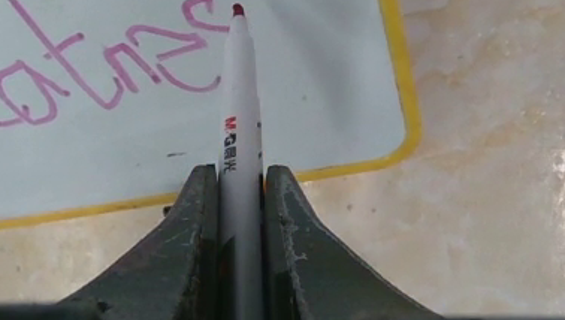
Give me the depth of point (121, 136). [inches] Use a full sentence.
The z-distance from the camera to point (121, 136) is 10 in.
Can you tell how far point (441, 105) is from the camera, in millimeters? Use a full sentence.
Point (441, 105) has a depth from the camera of 272 mm.
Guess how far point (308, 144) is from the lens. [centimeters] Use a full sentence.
In camera coordinates, point (308, 144) has a depth of 25 cm.
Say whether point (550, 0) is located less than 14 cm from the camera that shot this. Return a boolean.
false
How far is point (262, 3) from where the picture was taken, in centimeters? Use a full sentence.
The depth of point (262, 3) is 20 cm.
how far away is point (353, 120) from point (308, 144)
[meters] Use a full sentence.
The distance of point (308, 144) from point (353, 120) is about 0.02 m.
